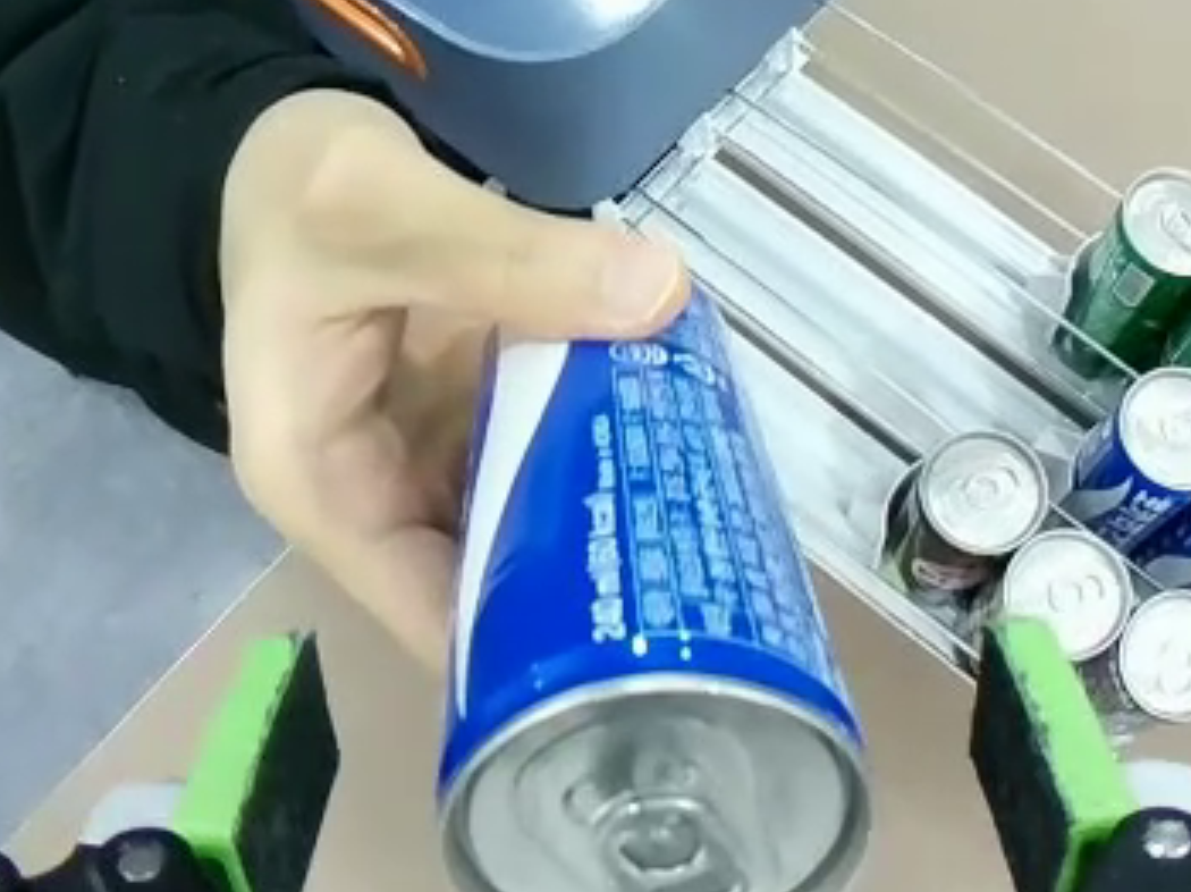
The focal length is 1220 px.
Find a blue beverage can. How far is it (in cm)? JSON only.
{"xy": [651, 634], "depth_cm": 12.3}
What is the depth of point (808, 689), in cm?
12.0
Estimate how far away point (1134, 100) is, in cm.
68.5
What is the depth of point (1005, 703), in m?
0.133
